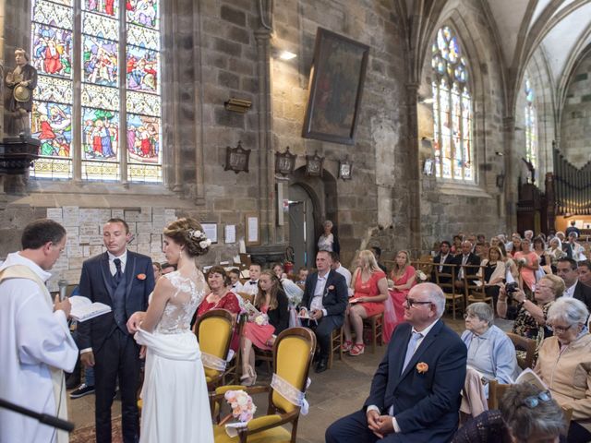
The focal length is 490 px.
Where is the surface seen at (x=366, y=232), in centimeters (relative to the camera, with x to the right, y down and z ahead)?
(166, 25, 1155)

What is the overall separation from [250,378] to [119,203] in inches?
146

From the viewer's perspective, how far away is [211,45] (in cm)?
840

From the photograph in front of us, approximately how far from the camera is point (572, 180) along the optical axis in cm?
1864

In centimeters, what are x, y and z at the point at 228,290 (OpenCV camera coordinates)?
(-73, 75, 536)

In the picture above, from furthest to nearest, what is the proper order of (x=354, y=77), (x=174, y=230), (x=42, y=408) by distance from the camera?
1. (x=354, y=77)
2. (x=174, y=230)
3. (x=42, y=408)

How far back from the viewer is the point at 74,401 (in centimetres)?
473

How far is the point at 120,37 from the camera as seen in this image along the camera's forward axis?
7.80 metres

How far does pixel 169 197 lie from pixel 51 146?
1.88m

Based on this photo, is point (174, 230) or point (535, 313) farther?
point (535, 313)

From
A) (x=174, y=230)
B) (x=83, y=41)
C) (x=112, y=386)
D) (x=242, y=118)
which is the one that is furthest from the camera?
(x=242, y=118)

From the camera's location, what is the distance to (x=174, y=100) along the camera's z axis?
8.16 metres

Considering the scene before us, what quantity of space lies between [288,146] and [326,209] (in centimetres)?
202

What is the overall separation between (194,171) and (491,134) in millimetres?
11529

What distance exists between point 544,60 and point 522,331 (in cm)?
1840

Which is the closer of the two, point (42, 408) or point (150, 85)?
point (42, 408)

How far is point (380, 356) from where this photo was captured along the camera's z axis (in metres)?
6.20

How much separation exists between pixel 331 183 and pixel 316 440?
7.64 metres

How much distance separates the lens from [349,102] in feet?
35.5

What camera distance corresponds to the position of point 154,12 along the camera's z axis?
27.1ft

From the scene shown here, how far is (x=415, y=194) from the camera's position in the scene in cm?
1270

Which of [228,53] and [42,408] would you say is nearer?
[42,408]

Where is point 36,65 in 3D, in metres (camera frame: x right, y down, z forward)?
(-3.65, -2.20, 6.91)
